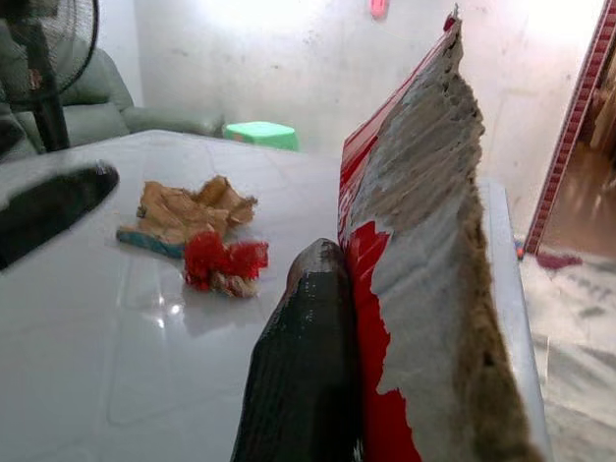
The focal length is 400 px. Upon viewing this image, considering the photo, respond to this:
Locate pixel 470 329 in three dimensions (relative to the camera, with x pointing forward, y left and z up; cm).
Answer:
(6.3, -2.5, -1.5)

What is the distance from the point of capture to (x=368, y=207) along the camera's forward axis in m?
0.084

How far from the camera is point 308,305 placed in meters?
0.070

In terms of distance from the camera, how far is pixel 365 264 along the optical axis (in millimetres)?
75

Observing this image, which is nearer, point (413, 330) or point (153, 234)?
point (413, 330)

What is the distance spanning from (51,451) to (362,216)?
228 mm

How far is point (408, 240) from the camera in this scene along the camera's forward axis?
0.236 feet

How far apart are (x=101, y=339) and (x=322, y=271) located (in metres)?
0.273

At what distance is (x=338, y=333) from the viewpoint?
6.9 cm

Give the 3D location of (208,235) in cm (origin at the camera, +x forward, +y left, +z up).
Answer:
(35.7, 8.9, -0.4)

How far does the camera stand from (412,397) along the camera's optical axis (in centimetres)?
6.6

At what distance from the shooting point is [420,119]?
84 millimetres

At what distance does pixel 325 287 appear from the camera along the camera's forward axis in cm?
7.3

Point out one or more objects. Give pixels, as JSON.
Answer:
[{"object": "torn red-and-silver wrapper", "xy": [426, 249]}]

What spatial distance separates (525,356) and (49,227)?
31.8 cm

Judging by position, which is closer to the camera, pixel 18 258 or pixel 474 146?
pixel 474 146

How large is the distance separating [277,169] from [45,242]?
1.804 feet

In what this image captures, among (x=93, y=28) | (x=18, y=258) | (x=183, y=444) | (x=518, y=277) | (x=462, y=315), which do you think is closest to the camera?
(x=462, y=315)
